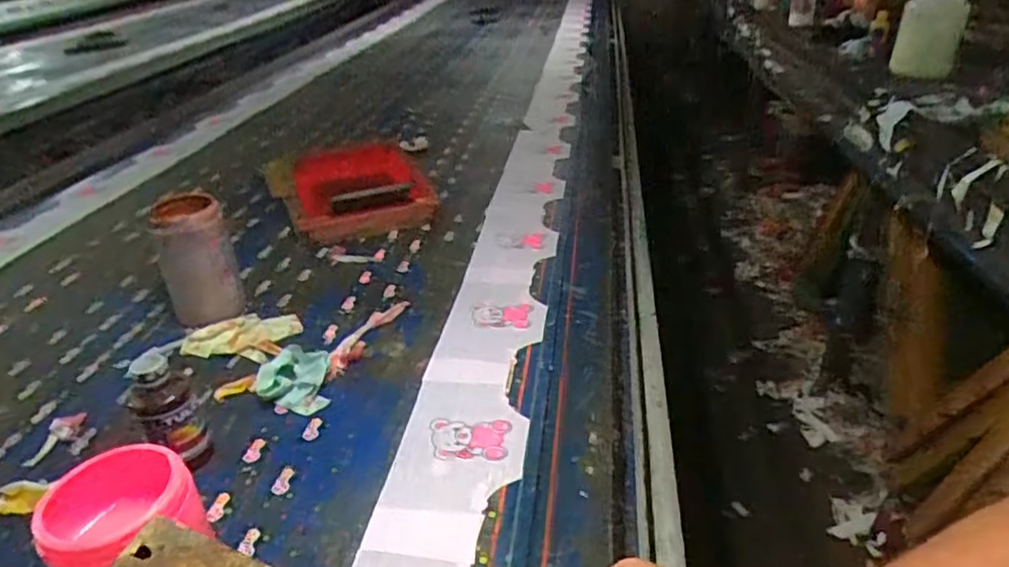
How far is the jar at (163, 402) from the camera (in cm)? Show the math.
Edges: (137, 357), (203, 465)
Physical size ~ 13.1 cm
Apparent size = sqrt((203 - 137)**2 + (465 - 357)**2) = 127 px
Focal length ~ 650 px
Distance from the camera = focal length * physical size / apparent size = 650 * 13.1 / 127 = 67.0 cm
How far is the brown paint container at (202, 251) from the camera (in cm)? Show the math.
Edges: (176, 194), (213, 323)
Physical size ~ 19.4 cm
Apparent size = sqrt((213 - 176)**2 + (323 - 194)**2) = 134 px
Distance from the camera = focal length * physical size / apparent size = 650 * 19.4 / 134 = 94.1 cm
